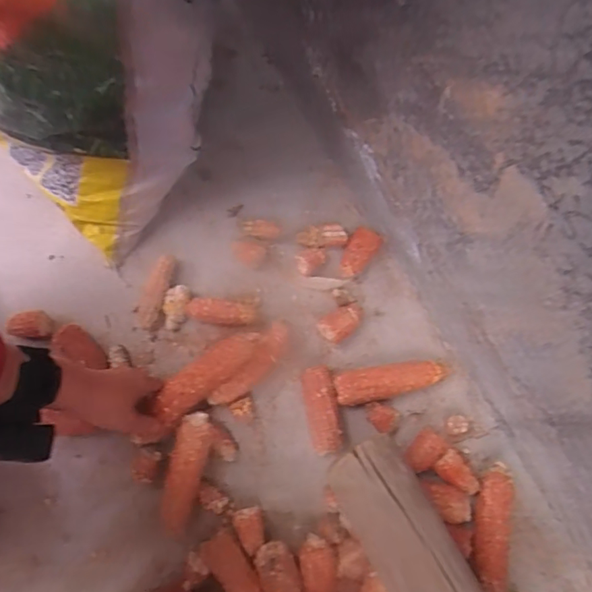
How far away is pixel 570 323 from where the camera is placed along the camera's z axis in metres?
0.390

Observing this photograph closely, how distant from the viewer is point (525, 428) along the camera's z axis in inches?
21.24

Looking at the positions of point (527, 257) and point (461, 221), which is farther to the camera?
point (461, 221)

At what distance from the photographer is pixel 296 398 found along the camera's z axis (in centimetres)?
58.6

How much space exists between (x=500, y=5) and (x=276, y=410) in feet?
1.454

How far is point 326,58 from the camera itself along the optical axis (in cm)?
56.7

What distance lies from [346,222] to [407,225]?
0.102 metres

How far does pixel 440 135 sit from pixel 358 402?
299 mm

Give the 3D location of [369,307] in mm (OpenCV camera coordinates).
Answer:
(93, 15, 627)

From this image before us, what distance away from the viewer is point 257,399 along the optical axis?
57.8 centimetres

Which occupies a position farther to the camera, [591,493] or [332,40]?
[332,40]

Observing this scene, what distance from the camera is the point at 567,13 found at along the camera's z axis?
0.276 metres

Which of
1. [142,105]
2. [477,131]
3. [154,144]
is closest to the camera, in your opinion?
[477,131]

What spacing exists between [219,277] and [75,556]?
1.145 feet

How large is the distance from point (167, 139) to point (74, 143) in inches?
3.64

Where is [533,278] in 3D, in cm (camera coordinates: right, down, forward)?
(19.5, -1.5, 40.5)

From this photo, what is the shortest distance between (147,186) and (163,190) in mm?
21

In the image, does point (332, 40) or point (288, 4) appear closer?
point (332, 40)

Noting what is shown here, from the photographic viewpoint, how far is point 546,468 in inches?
20.91

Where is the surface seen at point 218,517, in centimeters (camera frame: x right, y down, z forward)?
(-8.5, 24.5, 54.7)

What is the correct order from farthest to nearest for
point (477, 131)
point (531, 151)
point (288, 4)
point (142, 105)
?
point (288, 4) > point (142, 105) > point (477, 131) > point (531, 151)

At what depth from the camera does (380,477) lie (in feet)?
1.503

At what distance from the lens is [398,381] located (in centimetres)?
56.8
